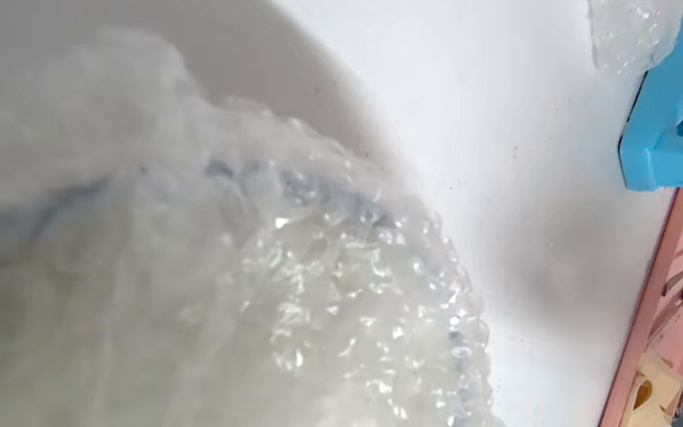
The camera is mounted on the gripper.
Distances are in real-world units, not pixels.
Input: How far do you reckon the spot at (x=675, y=83) is from the spot at (x=629, y=76)?
Output: 3.4 cm
Input: The spot at (x=380, y=79) is less than 7 cm from camera, true? True or false?
Output: False.
Input: Please tell me the depth of the spot at (x=525, y=18) as seen from the camera.
Output: About 21.3 cm from the camera.
Input: Depth reading at the spot at (x=632, y=18)?
Output: 23.7 cm from the camera.
Input: Please determine whether the spot at (x=675, y=83) is closer to the camera than the spot at (x=496, y=38). True or false?
Output: False.
Input: How long would a straight line from the spot at (x=380, y=79) to the spot at (x=412, y=2) be?
Output: Around 2.4 cm, point to point.
Input: In three-dimensional space, how far apart are the spot at (x=525, y=18) and the spot at (x=496, y=38)?
Output: approx 2.1 cm
